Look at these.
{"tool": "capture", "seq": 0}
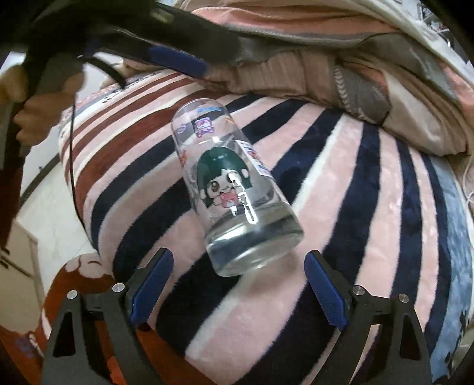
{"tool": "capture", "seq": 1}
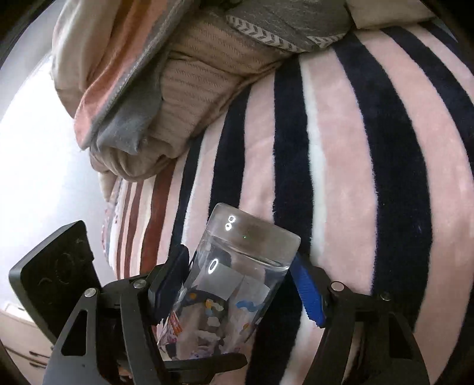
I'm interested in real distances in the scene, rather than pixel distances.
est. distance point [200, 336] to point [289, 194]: 10.5 cm.
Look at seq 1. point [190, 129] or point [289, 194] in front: Point [289, 194].
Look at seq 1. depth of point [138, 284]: 7.3 cm.
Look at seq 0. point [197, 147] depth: 11.4 cm.
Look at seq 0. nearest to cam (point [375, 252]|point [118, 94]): Point [375, 252].
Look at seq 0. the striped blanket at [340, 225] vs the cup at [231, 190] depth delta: 3.1 cm.
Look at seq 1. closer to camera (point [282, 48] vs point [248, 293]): Point [248, 293].
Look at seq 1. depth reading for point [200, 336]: 8.2 cm.
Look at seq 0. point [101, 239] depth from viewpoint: 13.9 cm.
